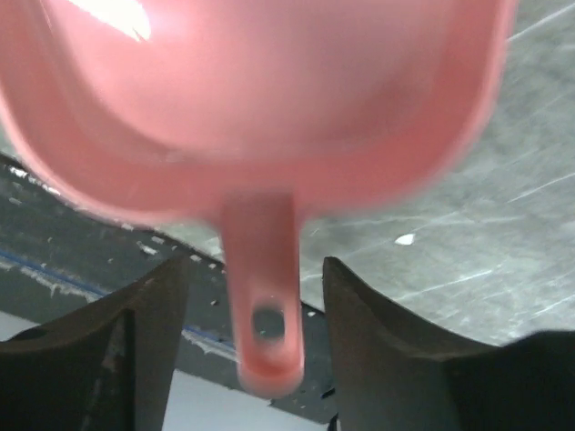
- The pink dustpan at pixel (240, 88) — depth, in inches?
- 5.4 in
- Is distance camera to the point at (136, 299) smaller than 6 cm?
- no
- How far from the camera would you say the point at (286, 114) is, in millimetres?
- 142 mm
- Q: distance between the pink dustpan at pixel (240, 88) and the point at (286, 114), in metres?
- 0.018 m
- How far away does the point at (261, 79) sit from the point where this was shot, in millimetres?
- 137 mm
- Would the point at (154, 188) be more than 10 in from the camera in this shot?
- no
